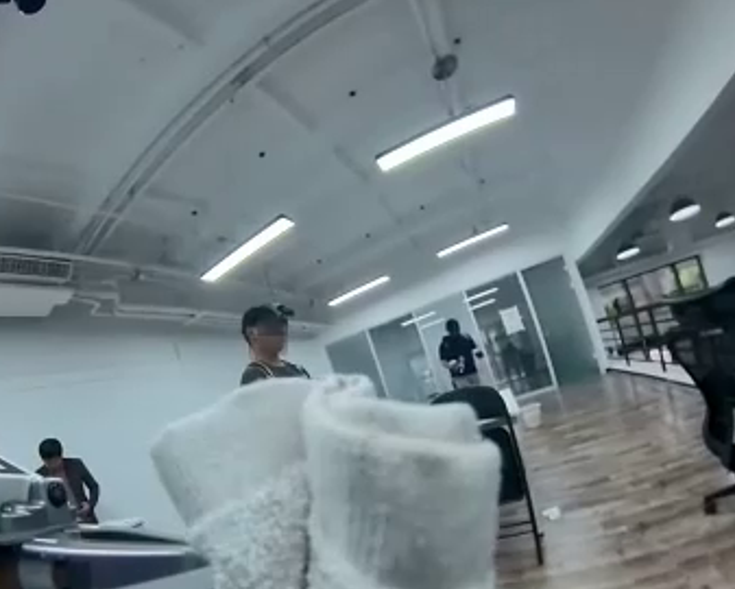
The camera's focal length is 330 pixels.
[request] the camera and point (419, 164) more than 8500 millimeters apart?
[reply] no
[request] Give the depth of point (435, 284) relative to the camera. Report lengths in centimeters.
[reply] approximately 598.2 centimeters
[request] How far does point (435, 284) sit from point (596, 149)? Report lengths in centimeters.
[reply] approximately 321.7 centimeters
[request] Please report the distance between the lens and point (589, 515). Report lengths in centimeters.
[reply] approximately 145.7 centimeters
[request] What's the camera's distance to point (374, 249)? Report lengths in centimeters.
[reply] approximately 612.3 centimeters
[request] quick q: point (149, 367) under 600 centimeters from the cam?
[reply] yes
